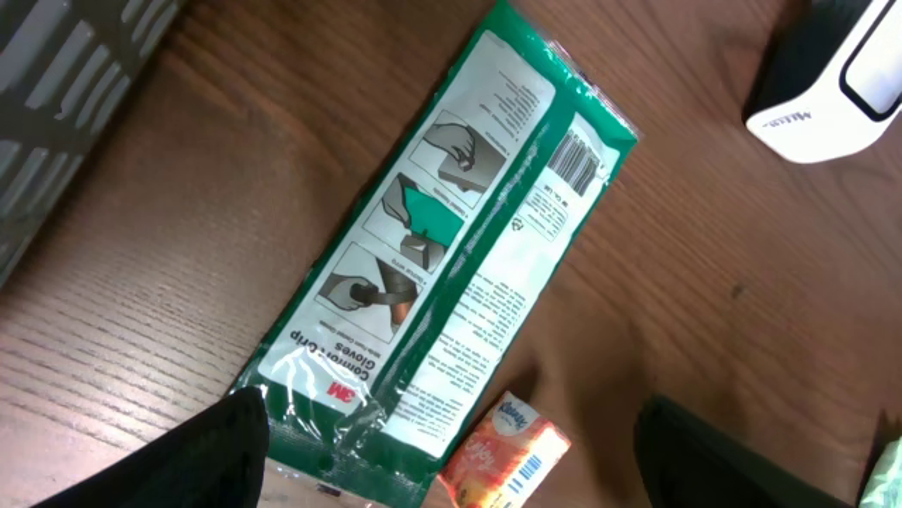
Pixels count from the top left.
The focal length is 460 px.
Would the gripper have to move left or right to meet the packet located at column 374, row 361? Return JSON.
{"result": "left"}
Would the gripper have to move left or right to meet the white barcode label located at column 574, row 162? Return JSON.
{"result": "right"}
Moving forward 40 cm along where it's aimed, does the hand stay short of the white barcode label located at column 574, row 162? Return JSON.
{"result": false}
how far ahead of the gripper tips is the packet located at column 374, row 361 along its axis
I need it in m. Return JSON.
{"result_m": 0.140}
